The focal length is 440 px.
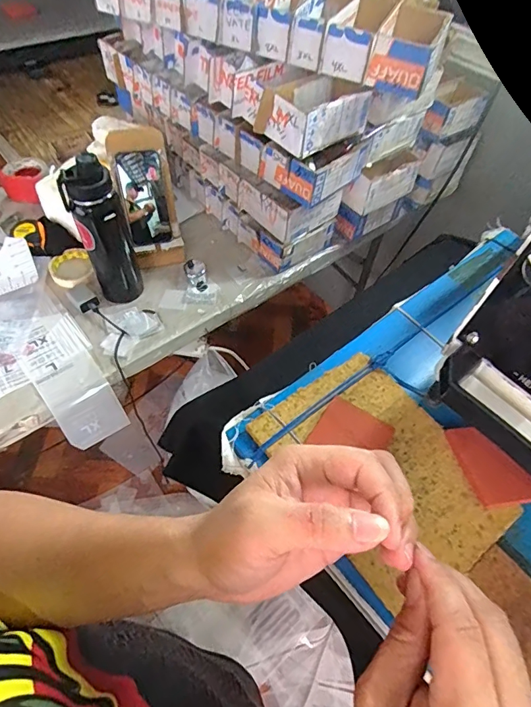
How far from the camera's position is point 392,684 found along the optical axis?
20.3 cm

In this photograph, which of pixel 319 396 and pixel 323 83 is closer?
pixel 319 396

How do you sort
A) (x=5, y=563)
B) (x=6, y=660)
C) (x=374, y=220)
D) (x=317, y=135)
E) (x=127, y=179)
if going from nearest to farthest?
(x=6, y=660) → (x=5, y=563) → (x=317, y=135) → (x=127, y=179) → (x=374, y=220)

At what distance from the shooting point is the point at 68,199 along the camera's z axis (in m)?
0.696

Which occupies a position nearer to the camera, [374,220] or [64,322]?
[64,322]

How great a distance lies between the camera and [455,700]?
0.578 feet

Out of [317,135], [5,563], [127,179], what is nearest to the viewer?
[5,563]

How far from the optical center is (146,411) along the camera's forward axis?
5.366 ft

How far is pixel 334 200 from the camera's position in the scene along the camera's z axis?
88.1cm

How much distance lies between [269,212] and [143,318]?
31.6 centimetres

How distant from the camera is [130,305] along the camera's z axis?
0.864 meters

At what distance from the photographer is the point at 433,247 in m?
0.798

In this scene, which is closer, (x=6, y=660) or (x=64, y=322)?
(x=6, y=660)

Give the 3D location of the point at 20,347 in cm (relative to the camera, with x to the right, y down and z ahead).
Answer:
(-43.5, -1.0, 79.1)

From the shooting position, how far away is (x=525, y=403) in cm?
33.1

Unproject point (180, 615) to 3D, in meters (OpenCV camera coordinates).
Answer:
(-0.226, 0.696, 1.179)

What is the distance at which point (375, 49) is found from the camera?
0.689 m

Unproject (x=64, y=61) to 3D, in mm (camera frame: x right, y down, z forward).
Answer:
(-696, -1010, 1540)

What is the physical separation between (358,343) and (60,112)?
4.161 ft

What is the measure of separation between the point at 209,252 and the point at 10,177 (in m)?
0.498

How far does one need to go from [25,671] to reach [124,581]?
0.197 feet

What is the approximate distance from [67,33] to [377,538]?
184.0 cm

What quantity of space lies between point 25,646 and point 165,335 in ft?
2.037
